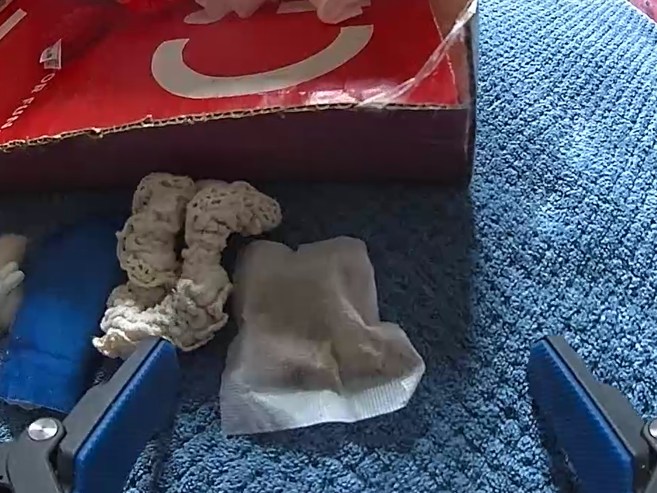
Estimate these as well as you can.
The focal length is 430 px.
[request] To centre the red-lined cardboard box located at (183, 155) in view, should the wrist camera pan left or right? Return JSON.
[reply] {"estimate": "left"}
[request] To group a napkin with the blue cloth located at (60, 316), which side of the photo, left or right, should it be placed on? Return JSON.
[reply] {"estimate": "left"}
